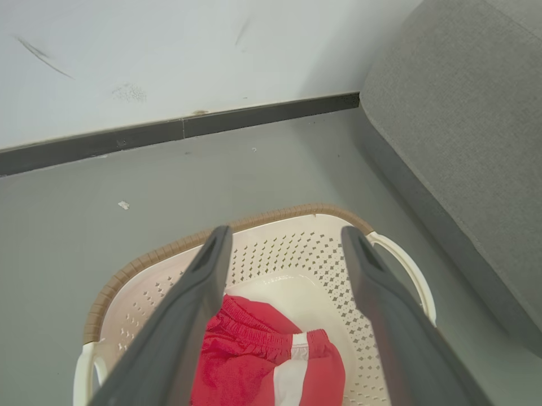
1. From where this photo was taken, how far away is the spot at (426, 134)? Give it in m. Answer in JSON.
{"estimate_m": 0.390}
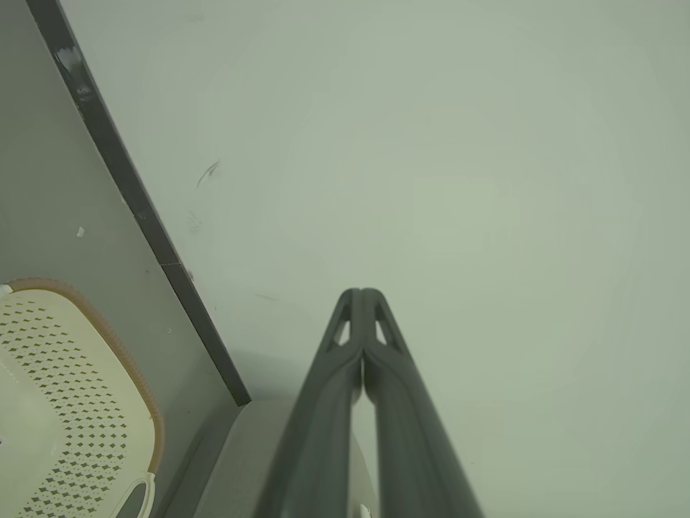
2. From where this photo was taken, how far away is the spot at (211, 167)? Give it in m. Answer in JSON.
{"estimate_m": 0.582}
